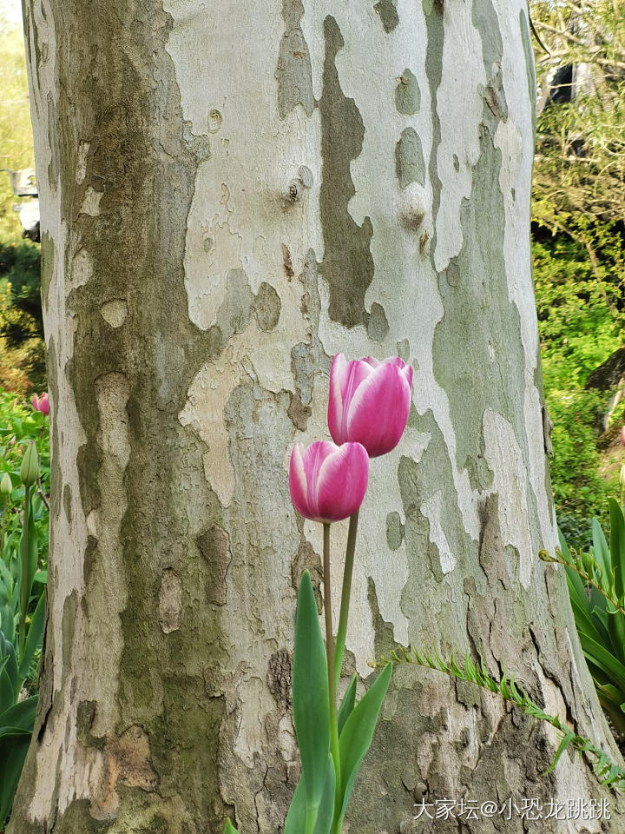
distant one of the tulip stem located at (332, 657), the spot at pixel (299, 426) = spot at pixel (299, 426)
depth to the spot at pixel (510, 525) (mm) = 1111
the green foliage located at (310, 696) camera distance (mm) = 781
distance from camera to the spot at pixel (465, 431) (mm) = 1094
